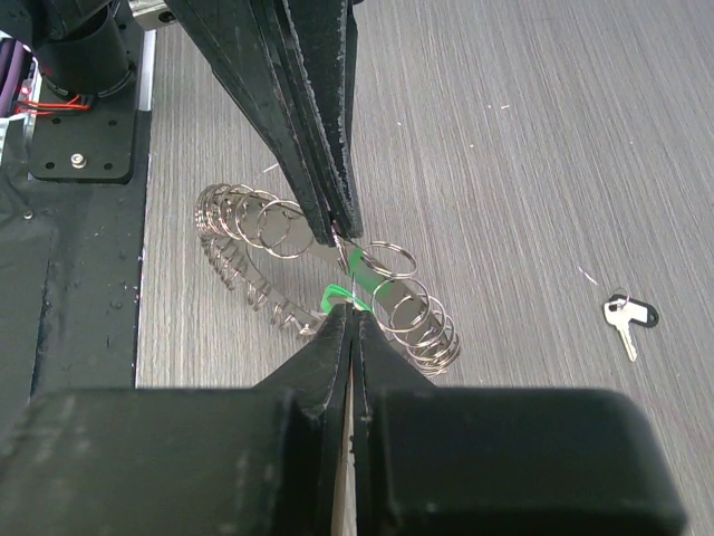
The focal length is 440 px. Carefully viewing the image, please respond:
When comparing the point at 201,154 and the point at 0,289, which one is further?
the point at 201,154

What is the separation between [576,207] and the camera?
412mm

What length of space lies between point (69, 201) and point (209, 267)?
114mm

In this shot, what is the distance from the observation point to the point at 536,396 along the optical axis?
0.034 meters

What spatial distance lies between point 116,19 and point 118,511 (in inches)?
18.09

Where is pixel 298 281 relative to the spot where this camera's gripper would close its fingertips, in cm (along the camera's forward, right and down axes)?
(18.7, -4.3, -0.7)

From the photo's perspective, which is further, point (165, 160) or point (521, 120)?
point (521, 120)

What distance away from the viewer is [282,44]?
0.104 meters

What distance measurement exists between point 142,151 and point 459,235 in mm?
270

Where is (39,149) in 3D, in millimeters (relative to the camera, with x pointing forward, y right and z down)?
(326, -241, -89)

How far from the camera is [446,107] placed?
423 mm

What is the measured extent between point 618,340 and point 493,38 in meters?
0.333

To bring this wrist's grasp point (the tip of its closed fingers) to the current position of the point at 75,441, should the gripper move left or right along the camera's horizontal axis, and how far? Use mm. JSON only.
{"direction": "left", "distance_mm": 18}

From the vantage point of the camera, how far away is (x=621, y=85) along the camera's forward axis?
1.584 ft

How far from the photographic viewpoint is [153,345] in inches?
11.86

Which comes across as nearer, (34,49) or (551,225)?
(34,49)

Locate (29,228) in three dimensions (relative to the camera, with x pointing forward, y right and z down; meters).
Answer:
(0.309, -0.236, -0.028)

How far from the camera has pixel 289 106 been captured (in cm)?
11.5

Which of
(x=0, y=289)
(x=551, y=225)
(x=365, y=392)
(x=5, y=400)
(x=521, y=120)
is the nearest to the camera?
(x=365, y=392)

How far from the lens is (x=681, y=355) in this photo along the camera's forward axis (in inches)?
14.93

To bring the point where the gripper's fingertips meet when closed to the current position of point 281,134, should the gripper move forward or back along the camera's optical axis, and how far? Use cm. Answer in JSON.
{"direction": "back", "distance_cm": 3.2}

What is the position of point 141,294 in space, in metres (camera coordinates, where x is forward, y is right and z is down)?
(0.312, -0.156, 0.019)

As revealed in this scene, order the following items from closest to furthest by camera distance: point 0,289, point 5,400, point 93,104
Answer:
point 5,400
point 0,289
point 93,104

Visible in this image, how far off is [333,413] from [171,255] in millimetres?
295

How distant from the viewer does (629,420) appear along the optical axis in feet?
0.109

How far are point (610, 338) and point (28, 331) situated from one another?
0.444 m

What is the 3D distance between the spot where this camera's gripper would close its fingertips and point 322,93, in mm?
73
